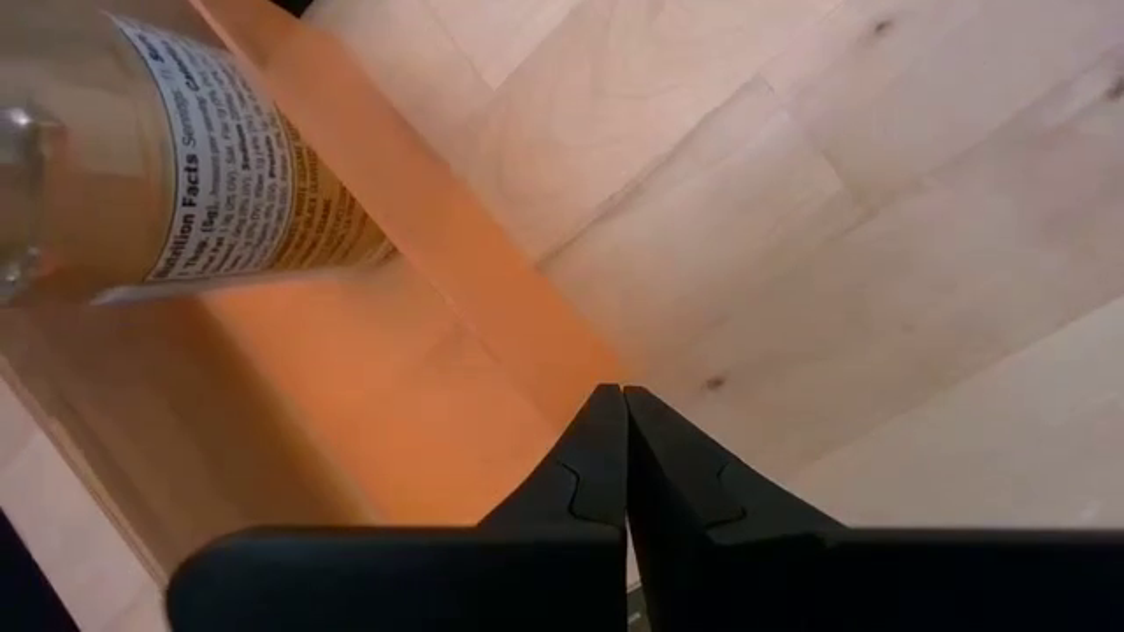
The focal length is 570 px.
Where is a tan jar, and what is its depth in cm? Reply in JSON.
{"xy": [169, 193], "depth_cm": 10.0}
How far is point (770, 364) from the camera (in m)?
0.15
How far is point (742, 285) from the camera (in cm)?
15.4
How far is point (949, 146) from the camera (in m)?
0.13
